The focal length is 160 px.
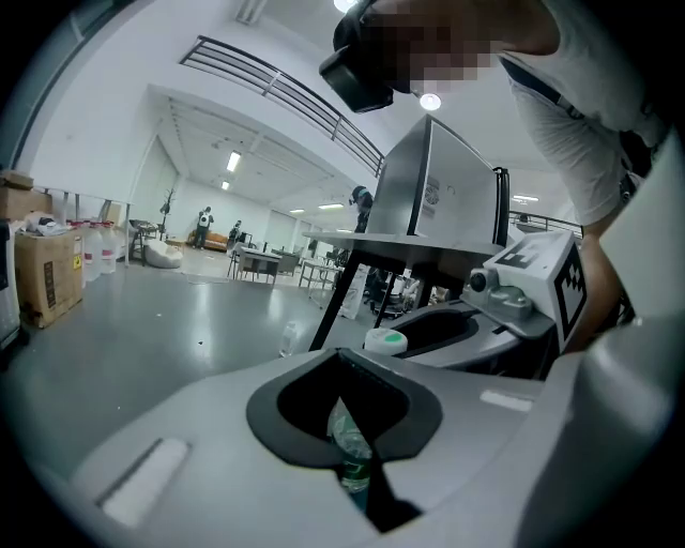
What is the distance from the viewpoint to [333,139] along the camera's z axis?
9.328ft

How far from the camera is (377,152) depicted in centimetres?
376.2

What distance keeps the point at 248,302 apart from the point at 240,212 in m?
5.878

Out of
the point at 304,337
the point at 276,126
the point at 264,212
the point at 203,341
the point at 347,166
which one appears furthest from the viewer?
the point at 264,212

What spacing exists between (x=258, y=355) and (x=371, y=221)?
1.015 meters

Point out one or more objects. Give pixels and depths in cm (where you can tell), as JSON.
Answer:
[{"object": "table", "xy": [363, 238], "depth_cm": 36.3}, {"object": "floor", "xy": [161, 332]}, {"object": "metal cabinet", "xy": [432, 182], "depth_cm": 62.9}]

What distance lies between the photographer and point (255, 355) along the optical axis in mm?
867

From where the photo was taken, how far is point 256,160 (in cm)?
335.1

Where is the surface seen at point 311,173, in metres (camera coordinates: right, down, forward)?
(-0.647, -2.409, 3.715)

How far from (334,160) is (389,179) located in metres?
2.857

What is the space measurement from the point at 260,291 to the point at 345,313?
123.9cm

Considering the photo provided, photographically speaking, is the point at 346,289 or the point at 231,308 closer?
the point at 346,289

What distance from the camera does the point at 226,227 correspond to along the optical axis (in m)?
5.769

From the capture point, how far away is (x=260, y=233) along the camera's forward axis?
257.67 inches

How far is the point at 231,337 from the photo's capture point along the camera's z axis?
959mm

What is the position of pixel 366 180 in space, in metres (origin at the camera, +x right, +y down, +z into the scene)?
(0.692, -2.113, 3.527)

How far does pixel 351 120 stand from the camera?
10.078 feet

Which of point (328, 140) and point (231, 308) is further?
point (328, 140)
